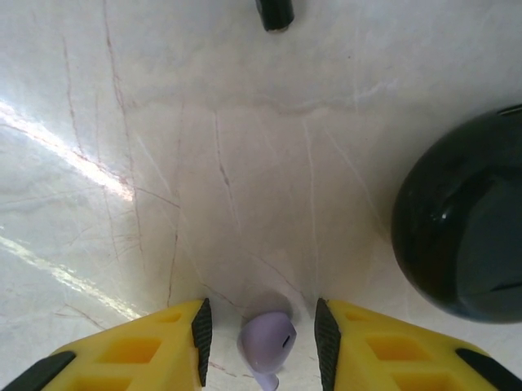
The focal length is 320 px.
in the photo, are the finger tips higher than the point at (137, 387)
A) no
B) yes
B
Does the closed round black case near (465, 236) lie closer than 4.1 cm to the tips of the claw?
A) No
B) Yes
A
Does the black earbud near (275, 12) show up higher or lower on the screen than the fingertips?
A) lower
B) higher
B
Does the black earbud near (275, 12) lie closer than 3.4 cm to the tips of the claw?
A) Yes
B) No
B
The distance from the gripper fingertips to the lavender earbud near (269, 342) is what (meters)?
0.007 m.
